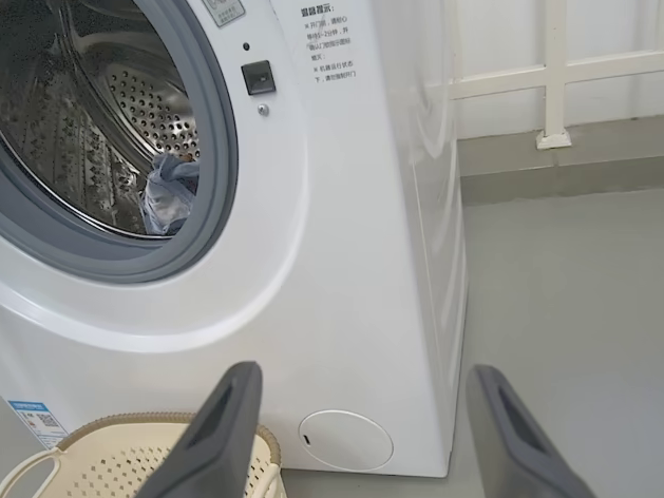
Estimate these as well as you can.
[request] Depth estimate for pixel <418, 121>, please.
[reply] 0.431 m
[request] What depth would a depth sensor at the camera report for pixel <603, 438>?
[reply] 0.544 m
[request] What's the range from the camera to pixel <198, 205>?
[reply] 0.439 m
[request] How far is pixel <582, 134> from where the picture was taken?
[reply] 1.098 m
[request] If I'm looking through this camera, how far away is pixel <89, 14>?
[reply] 0.683 m
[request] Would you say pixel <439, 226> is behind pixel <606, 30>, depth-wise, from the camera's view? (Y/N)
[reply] N
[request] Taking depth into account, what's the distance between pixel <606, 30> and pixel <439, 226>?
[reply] 0.720 m
